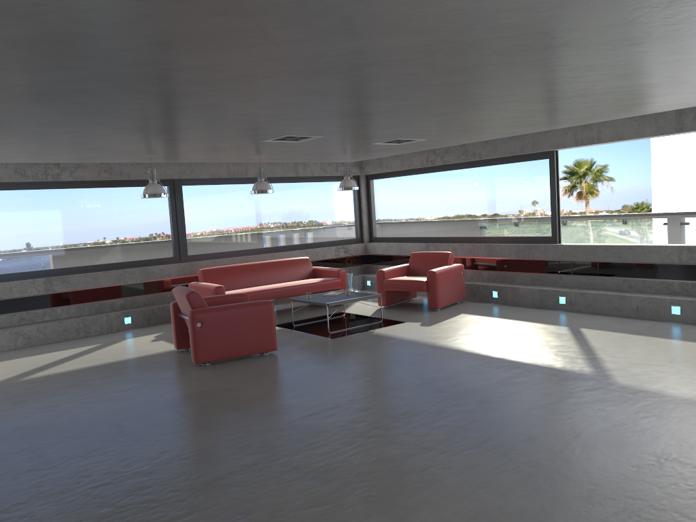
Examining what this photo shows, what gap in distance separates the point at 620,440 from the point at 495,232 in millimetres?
6808

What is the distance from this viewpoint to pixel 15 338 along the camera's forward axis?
885 centimetres

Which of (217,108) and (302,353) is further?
(302,353)

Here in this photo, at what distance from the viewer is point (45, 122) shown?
519 centimetres

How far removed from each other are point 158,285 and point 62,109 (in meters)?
6.12

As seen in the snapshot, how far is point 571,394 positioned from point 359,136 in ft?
13.4

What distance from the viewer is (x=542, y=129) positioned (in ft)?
26.7

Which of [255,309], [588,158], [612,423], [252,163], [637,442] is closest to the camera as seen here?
[637,442]

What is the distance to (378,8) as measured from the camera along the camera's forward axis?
278 centimetres

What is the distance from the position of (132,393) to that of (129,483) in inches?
88.1

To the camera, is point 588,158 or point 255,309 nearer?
point 255,309

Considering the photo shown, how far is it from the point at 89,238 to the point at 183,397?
5080 millimetres

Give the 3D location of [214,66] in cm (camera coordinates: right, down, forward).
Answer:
(-81, -118, 367)

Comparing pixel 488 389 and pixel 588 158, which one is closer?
pixel 488 389

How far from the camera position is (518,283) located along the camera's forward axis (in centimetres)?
1023

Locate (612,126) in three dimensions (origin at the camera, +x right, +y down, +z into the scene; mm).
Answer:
(3810, -1942, 8675)

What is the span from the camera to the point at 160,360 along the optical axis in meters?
7.52

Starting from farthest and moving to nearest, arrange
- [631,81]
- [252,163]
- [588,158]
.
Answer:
[588,158]
[252,163]
[631,81]

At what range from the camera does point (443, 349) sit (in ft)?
23.5

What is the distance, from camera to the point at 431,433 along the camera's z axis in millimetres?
4556

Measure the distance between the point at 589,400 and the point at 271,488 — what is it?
282cm

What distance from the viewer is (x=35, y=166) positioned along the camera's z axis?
9.24 m

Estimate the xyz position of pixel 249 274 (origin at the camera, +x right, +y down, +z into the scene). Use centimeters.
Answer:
(-174, 24, 1060)
